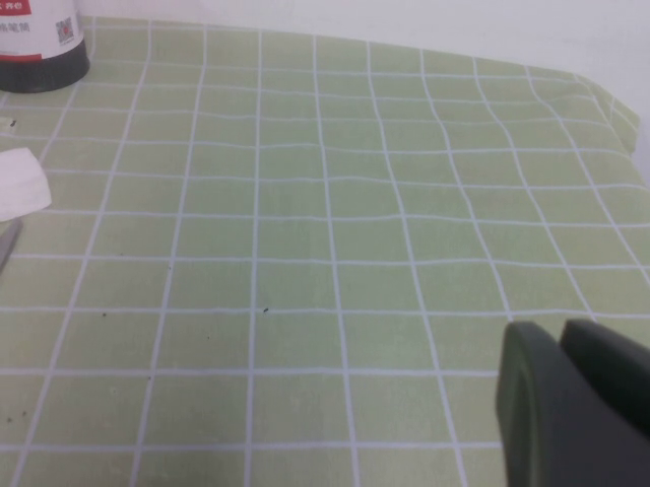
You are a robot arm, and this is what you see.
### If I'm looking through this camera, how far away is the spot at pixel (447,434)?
It's about 23.5cm away.

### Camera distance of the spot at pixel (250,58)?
It's roughly 44.4cm from the lens.

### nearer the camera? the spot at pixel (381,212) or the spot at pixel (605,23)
The spot at pixel (381,212).

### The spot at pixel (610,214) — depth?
It's roughly 35.0cm from the lens.

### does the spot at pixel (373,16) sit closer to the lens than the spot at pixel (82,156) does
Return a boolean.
false

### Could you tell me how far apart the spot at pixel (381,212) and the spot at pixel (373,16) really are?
Looks like 19.8cm.

